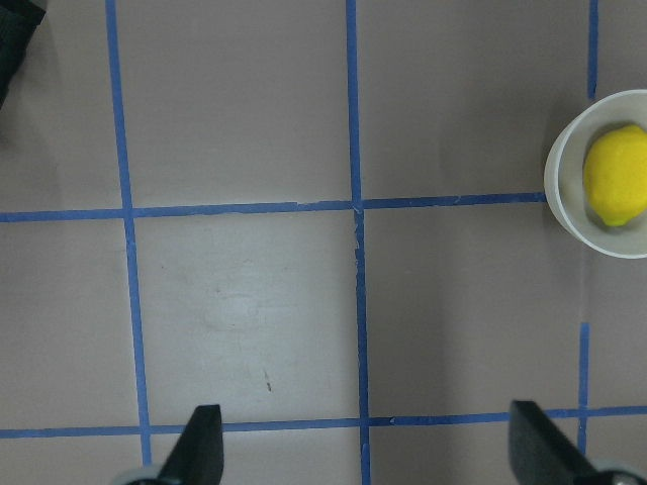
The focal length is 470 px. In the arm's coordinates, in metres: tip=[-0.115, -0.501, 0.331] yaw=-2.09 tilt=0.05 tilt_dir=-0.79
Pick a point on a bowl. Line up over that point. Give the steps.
Bowl: at (623, 108)
Spot straight below the gripper: (336, 278)
Offset right in the picture ≈ 0.272 m
Offset up in the picture ≈ 0.160 m
Picture right, in the arm's axes = (cos(yaw), sin(yaw)) = (cos(-2.09), sin(-2.09)) = (-0.496, -0.868)
Picture up, in the arm's axes = (-sin(yaw), cos(yaw)) = (0.868, -0.496)
Move = offset right × picture right + offset up × picture up = 0.272 × (-0.496, -0.868) + 0.160 × (0.868, -0.496) = (0.004, -0.315) m
Goal = tip + move = (-0.115, -0.501) + (0.004, -0.315) = (-0.111, -0.816) m
Distance to move = √(0.004² + (-0.315)²) = 0.315 m
Already lined up (within 0.02 m)? 0.315 ≥ 0.02, so no
